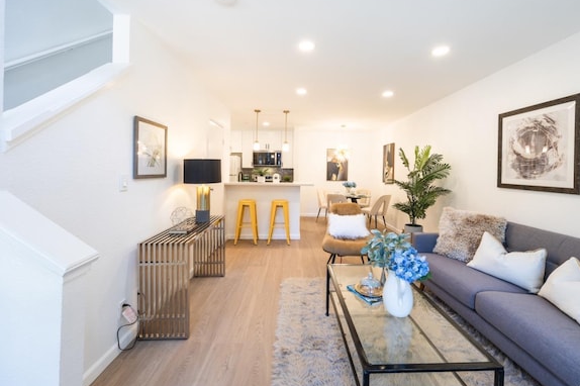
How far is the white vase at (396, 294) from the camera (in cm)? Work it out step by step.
Edges: (392, 271), (393, 316)
True size ≈ 27.6 cm
Apparent size = √((393 - 392)² + (316 - 271)²) = 45 px
Focal length ≈ 270 px
Depth = focal length · true size / apparent size = 270 · 27.6 / 45 = 165.6 cm
